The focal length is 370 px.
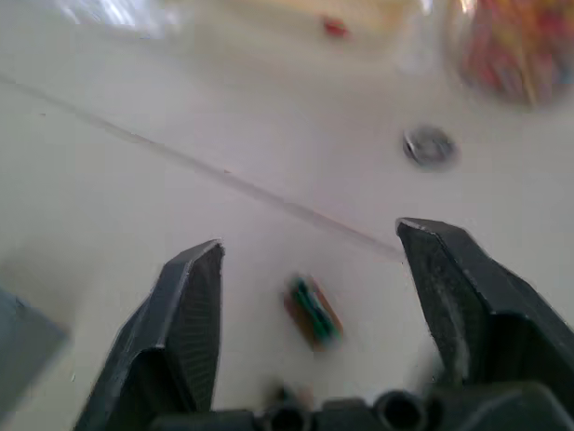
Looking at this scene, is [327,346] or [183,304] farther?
[327,346]

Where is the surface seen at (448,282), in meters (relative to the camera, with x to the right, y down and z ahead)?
(0.032, 0.013, 0.071)

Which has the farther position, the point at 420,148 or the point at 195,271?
the point at 420,148

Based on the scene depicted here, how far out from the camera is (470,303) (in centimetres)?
6.4

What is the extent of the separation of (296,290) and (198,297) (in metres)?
0.18

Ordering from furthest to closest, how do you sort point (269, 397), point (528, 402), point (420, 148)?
point (420, 148)
point (269, 397)
point (528, 402)

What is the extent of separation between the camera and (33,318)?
9.12 inches

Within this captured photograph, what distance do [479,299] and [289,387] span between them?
17.8 centimetres

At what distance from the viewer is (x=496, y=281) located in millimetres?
64

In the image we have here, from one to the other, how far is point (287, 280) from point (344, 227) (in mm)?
68

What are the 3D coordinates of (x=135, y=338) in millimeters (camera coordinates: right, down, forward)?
(-26, 21, 61)

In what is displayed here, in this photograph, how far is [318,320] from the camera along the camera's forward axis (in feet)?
0.77

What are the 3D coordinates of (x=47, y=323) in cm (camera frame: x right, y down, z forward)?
(-15.7, 7.1, 23.2)

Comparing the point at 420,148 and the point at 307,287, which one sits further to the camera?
the point at 420,148

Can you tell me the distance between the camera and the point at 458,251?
7.1cm

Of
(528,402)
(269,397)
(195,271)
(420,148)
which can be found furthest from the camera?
(420,148)

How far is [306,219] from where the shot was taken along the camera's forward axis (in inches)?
11.57

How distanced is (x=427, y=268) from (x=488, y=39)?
0.34 m

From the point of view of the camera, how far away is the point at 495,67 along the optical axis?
0.34 metres

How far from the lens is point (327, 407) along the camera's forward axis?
60 millimetres

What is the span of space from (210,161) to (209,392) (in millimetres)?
269

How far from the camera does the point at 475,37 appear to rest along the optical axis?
13.14 inches

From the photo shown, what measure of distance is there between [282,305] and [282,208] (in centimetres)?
8.6
